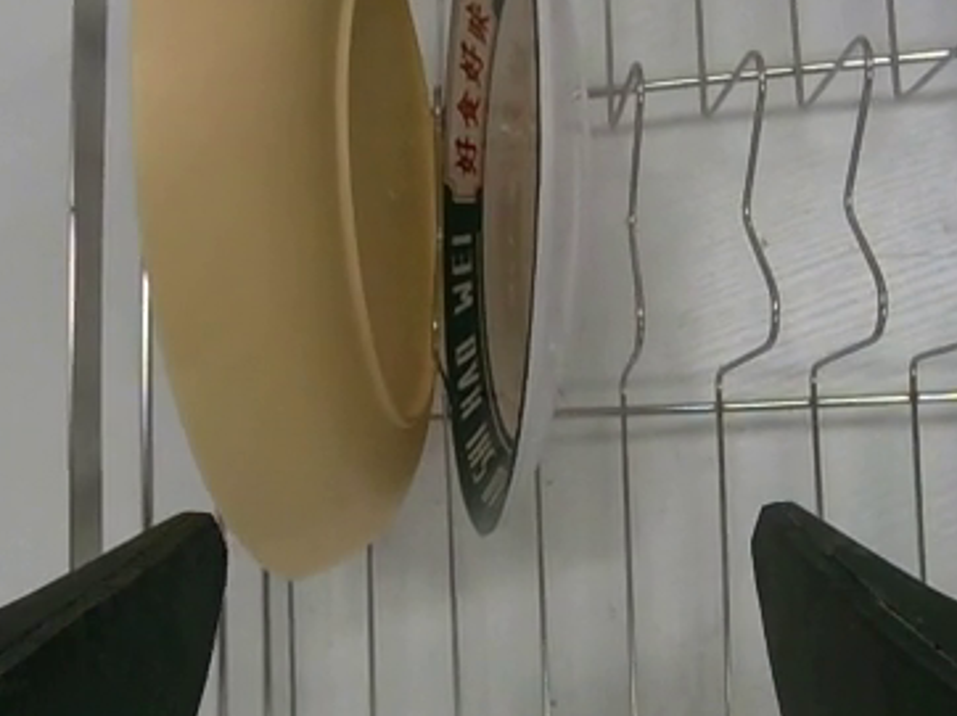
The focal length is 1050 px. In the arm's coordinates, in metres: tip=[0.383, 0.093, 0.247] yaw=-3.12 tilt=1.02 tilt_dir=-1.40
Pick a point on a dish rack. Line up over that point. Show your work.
Dish rack: pixel (863, 400)
Going straight down, the gripper lands at: (672, 527)
Error right in the image ~ 0.065 m
Error up in the image ~ 0.041 m
Image right, in the arm's axes = (cos(yaw), sin(yaw)) = (cos(-3.12), sin(-3.12)) = (-1.000, -0.022)
Image up, in the arm's axes = (-sin(yaw), cos(yaw)) = (0.022, -1.000)
Move = error right * image right + error up * image up = 0.065 * (-1.000, -0.022) + 0.041 * (0.022, -1.000) = (-0.064, -0.042) m
Target = tip + move = (0.383, 0.093) + (-0.064, -0.042) = (0.319, 0.051) m
Distance to move = sqrt((-0.064)**2 + (-0.042)**2) = 0.077 m
Lined up to begin with (within 0.02 m)? 0.077 >= 0.02, so no
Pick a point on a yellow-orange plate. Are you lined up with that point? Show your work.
Yellow-orange plate: pixel (268, 175)
Going straight down, the gripper lands at: (672, 527)
Error right in the image ~ -0.050 m
Error up in the image ~ 0.066 m
Image right, in the arm's axes = (cos(yaw), sin(yaw)) = (cos(-3.12), sin(-3.12)) = (-1.000, -0.022)
Image up, in the arm's axes = (-sin(yaw), cos(yaw)) = (0.022, -1.000)
Move = error right * image right + error up * image up = -0.050 * (-1.000, -0.022) + 0.066 * (0.022, -1.000) = (0.051, -0.065) m
Target = tip + move = (0.383, 0.093) + (0.051, -0.065) = (0.434, 0.028) m
Distance to move = sqrt(0.051**2 + (-0.065)**2) = 0.083 m
Lined up (within 0.02 m)? 0.083 >= 0.02, so no
